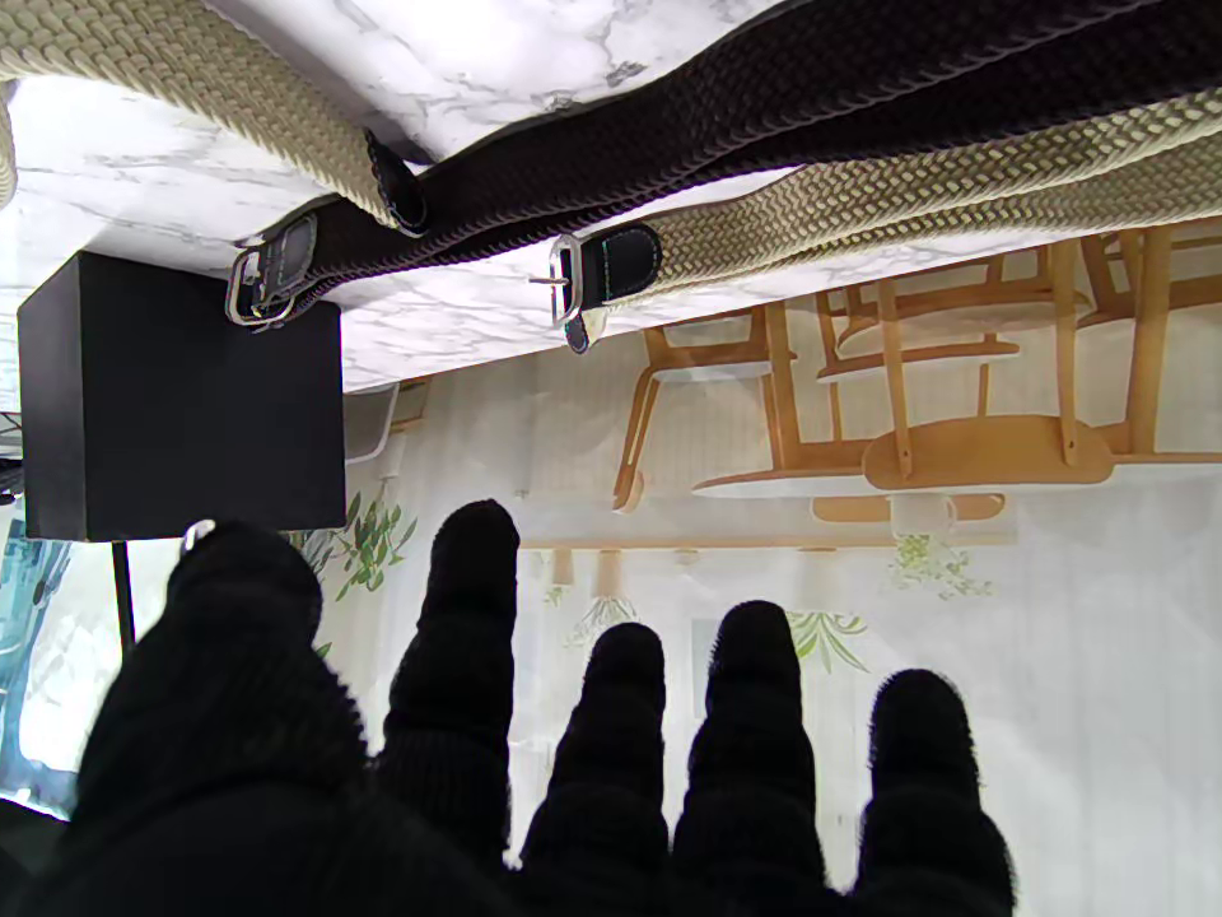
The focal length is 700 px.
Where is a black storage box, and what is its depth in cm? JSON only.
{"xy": [181, 409], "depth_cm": 37.7}
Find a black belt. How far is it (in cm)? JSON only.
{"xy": [803, 93], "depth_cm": 18.2}
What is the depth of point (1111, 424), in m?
0.532
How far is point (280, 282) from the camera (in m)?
0.314
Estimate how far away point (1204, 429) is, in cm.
50.7
